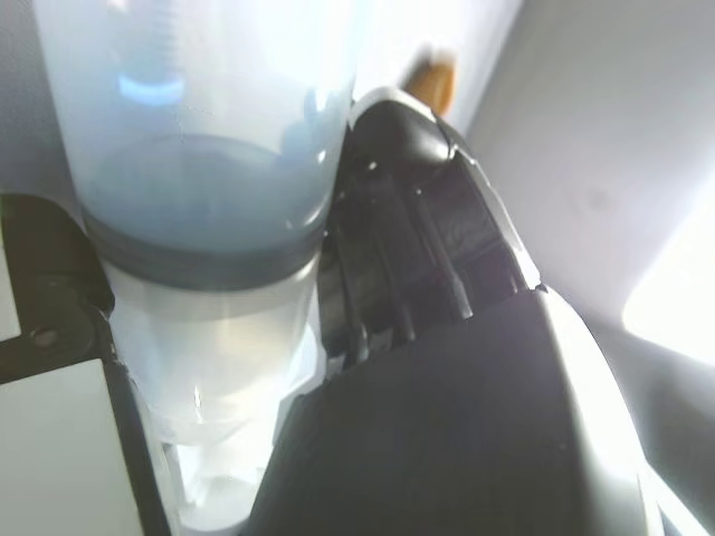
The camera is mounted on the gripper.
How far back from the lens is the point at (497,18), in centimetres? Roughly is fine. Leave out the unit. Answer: 32
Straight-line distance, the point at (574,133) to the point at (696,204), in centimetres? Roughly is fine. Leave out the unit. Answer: 19
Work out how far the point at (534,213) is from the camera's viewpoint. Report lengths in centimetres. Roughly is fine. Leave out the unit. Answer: 56
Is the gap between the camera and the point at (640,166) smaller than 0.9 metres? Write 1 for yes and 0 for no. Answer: 1
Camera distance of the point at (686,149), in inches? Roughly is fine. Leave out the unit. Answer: 17
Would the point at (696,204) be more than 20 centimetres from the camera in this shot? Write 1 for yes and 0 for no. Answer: 1
